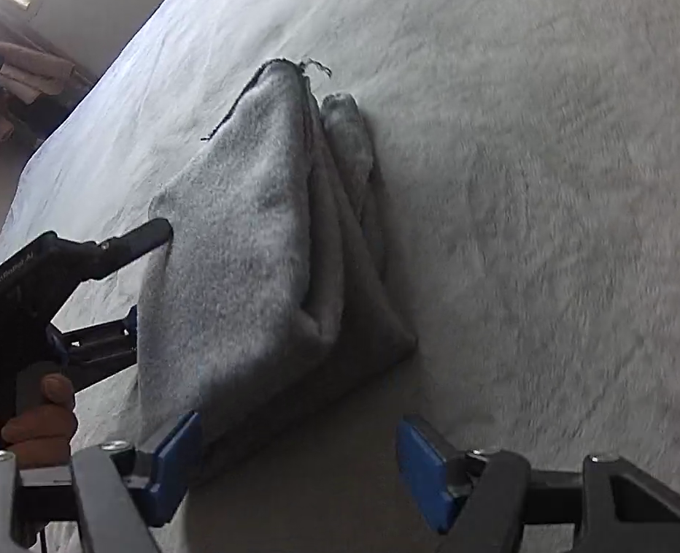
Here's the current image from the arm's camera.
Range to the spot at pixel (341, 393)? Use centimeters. Roughly 21.8 cm.
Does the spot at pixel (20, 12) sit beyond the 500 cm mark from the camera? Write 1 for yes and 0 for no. 0
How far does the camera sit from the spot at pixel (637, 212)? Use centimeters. It's 16.9 cm away.
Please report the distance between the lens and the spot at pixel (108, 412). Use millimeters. Its depth is about 379 mm.
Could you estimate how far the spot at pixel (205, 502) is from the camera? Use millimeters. About 250 mm.
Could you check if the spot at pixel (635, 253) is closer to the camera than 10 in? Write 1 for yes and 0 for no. 1
